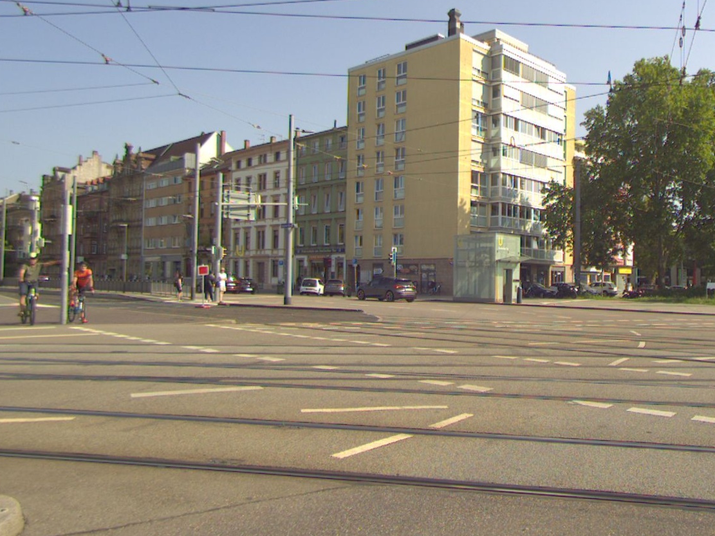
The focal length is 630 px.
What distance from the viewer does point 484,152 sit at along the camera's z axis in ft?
194

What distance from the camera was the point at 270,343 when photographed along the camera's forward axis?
43.6ft

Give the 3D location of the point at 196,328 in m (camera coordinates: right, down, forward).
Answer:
(-3.93, 1.44, 16.53)

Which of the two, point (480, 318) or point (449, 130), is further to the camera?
point (449, 130)

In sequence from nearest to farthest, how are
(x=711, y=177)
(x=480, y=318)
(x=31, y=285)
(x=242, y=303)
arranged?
1. (x=31, y=285)
2. (x=480, y=318)
3. (x=242, y=303)
4. (x=711, y=177)

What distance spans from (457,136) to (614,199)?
15244mm

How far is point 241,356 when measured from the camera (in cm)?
1127

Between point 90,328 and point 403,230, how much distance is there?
46.1 m

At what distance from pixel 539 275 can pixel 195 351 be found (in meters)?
58.1

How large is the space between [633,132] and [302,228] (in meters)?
37.5

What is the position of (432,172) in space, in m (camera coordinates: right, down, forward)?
(7.01, -8.50, 58.10)

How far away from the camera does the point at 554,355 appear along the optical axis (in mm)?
11058

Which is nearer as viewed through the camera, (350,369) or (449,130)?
(350,369)

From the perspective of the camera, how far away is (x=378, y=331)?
16.2m

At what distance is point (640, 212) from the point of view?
4979 cm

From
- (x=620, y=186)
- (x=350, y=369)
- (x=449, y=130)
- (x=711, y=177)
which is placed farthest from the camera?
(x=449, y=130)

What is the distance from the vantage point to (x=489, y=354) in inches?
442

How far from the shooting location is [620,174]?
51825 mm

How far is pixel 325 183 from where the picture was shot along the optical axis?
231 ft

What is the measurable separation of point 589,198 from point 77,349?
47.1 m

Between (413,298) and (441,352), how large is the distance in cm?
2347

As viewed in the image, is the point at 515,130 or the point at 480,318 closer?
the point at 480,318

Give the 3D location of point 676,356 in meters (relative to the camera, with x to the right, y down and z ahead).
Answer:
(5.83, 1.57, 10.93)
